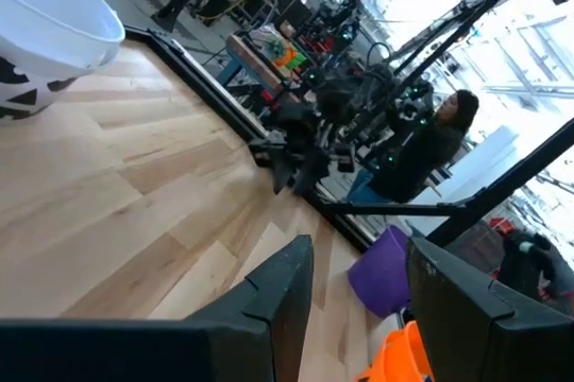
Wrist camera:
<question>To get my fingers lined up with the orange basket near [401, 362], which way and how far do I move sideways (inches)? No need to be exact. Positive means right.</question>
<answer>+2</answer>
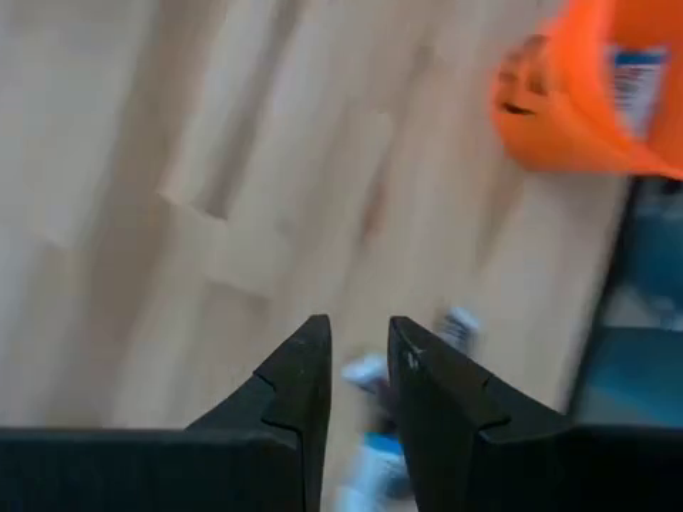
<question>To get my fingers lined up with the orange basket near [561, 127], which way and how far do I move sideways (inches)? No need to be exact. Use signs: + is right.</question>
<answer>+5</answer>
